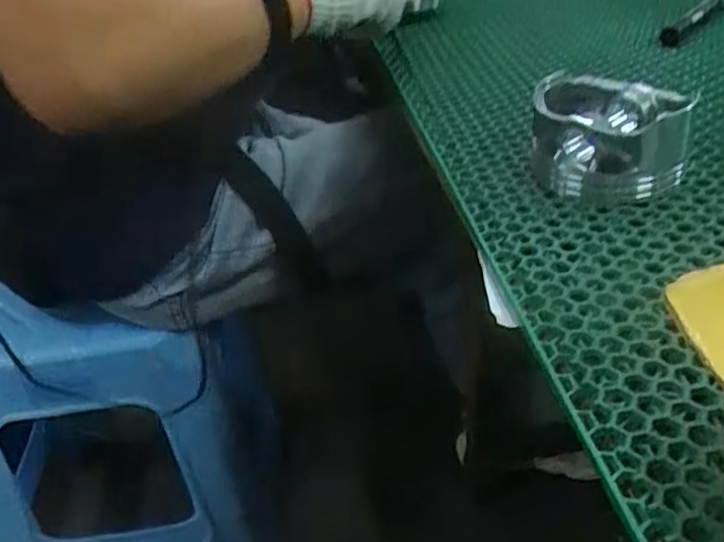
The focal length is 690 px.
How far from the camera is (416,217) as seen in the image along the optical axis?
68.9 cm

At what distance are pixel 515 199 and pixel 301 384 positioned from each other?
2.055 ft

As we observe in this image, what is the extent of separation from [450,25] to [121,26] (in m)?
0.419

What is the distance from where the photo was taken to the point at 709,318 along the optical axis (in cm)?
48.2

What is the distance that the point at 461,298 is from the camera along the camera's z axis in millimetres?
855

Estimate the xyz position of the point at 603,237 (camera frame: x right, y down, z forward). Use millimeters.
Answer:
(125, -18, 358)

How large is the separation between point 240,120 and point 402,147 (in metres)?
0.214

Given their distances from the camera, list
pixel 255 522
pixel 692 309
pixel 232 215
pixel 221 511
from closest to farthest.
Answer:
pixel 692 309 → pixel 232 215 → pixel 221 511 → pixel 255 522

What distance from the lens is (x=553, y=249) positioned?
0.351m

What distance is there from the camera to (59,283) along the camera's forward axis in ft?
2.237

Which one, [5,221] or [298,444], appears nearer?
[5,221]

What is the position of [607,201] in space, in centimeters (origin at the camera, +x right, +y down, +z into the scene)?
(13.5, -3.8, 38.2)

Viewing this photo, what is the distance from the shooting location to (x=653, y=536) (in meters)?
0.222

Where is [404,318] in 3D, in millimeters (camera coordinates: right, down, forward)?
(55, 60, 884)

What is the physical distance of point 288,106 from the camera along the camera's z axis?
2.608 ft

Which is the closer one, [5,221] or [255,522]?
[5,221]

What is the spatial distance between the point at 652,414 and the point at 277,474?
32.53 inches

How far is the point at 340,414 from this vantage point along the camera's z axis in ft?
3.282

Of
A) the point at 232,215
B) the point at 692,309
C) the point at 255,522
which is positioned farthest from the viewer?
the point at 255,522

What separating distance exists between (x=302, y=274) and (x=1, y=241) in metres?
0.287

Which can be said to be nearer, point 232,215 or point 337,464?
point 232,215

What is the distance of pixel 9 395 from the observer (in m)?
0.689

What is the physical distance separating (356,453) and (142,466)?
377 mm
